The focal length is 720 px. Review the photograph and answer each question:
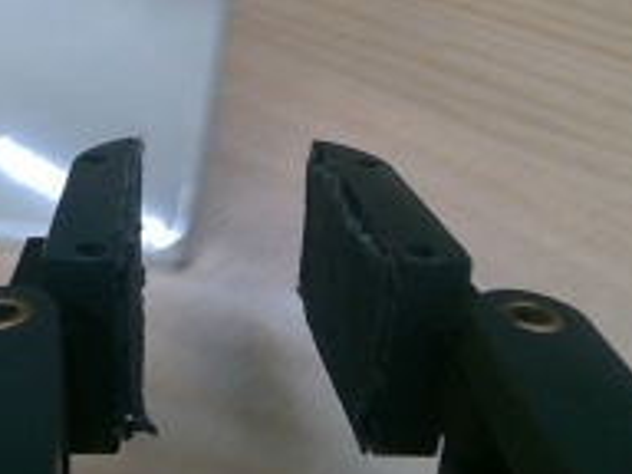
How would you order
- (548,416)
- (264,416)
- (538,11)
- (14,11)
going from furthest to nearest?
(538,11)
(14,11)
(264,416)
(548,416)

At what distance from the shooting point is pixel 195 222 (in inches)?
5.40

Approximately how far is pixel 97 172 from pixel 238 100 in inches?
2.61

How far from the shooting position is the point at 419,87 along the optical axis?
16.1cm

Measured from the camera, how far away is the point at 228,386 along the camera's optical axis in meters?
0.125

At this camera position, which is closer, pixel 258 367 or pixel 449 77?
pixel 258 367

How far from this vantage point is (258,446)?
0.399ft

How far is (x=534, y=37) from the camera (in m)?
0.172

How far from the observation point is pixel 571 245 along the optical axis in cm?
14.9

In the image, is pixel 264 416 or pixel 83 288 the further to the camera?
pixel 264 416

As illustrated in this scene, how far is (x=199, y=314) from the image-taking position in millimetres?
129

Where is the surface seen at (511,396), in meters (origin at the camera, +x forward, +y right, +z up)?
(0.068, 0.016, -0.014)

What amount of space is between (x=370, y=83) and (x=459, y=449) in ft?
0.314

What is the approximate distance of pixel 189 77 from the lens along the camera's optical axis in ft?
0.497

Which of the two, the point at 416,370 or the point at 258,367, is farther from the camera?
the point at 258,367

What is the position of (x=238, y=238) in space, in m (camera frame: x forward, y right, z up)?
(0.137, -0.015, 0.000)

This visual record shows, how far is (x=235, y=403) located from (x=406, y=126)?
0.068 metres

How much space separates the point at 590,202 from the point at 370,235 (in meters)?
0.083

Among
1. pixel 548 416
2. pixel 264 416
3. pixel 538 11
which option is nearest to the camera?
pixel 548 416

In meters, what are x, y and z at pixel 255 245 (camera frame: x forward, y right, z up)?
(0.138, -0.012, -0.002)

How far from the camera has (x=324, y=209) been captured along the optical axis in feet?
0.324

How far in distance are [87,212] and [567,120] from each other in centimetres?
11.6
